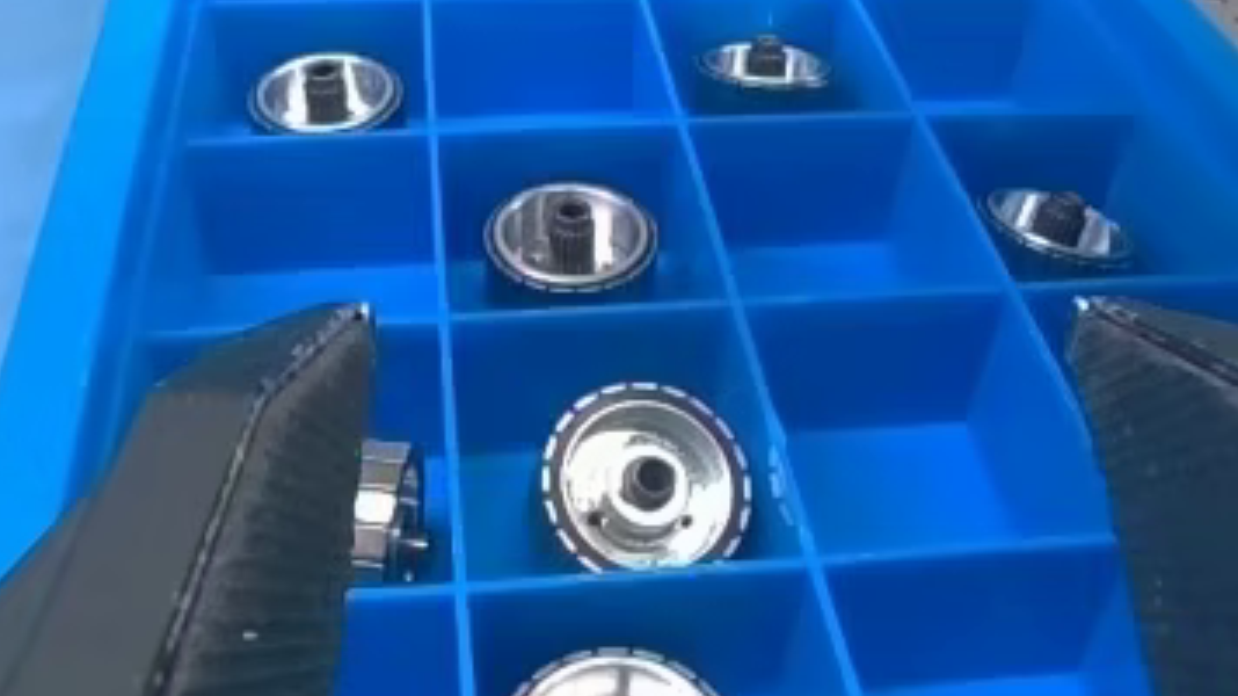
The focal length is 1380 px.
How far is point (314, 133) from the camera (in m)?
0.291
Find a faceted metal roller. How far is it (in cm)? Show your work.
Pixel: (641, 471)
Opposite edges: (540, 476), (749, 476)
Span in the image = 749 − 540 = 209 px
Real span ≈ 3.4 cm
Depth = focal length × real span ÷ span in the image = 1380 × 3.4 ÷ 209 = 22.4 cm
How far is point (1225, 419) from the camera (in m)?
0.082
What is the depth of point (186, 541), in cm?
7.0
